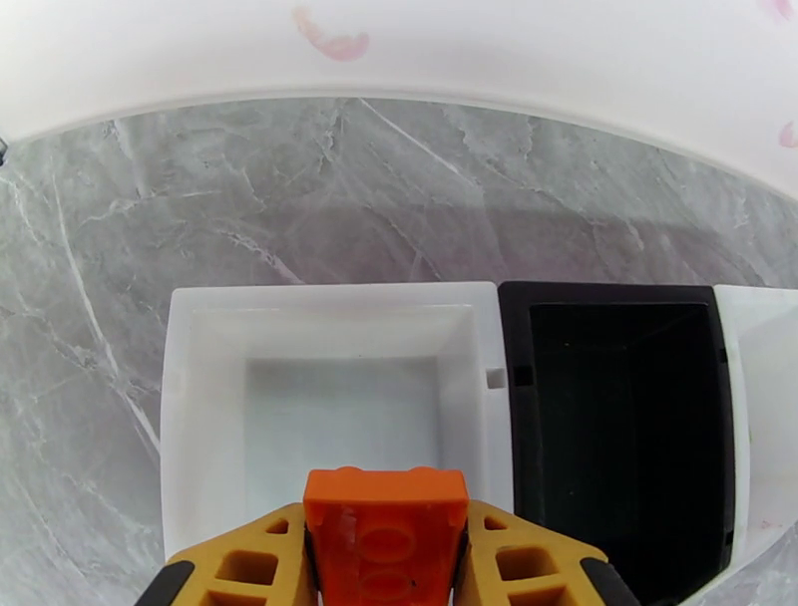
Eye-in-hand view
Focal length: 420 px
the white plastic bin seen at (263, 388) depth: 20 centimeters
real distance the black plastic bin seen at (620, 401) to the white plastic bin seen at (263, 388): 20 centimeters
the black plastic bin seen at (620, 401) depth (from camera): 21 centimeters
